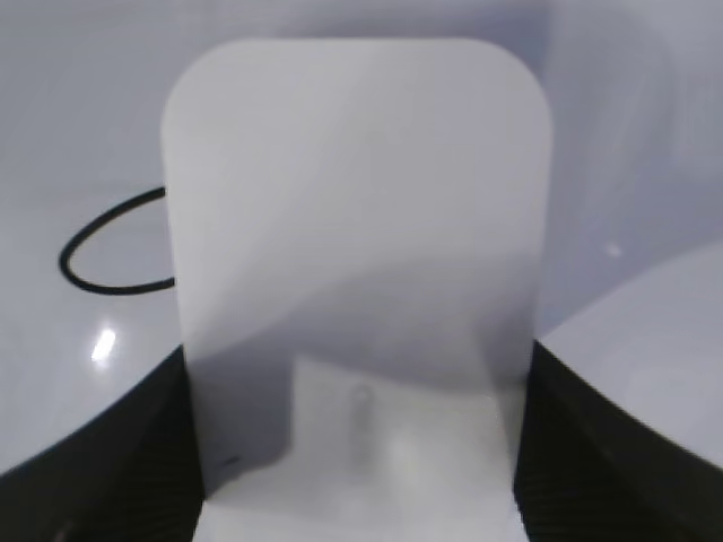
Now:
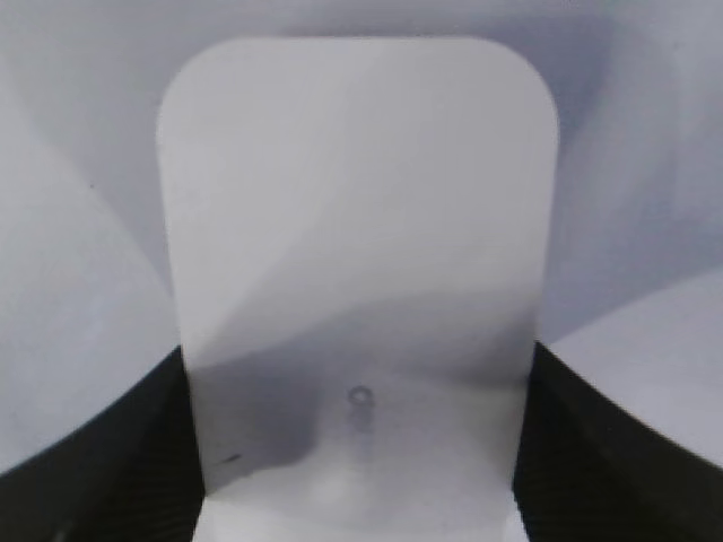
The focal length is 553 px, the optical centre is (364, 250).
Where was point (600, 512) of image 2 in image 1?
on the gripper
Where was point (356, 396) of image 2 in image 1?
moved
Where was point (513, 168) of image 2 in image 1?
[226, 249]
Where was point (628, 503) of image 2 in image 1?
on the gripper
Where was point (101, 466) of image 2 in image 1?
on the gripper
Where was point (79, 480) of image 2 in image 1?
on the gripper
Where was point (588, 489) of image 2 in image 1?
on the gripper
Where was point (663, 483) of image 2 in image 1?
on the gripper
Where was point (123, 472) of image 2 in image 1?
on the gripper
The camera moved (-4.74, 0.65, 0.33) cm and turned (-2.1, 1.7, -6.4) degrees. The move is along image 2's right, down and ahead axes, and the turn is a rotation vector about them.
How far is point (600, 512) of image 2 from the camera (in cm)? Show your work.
Same point in image 1: it moves with the camera, so can't triangulate
Estimated depth ≈ 7.4 cm
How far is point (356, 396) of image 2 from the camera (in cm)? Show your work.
Same point in image 1: it moved, so can't triangulate
Estimated depth ≈ 9.8 cm
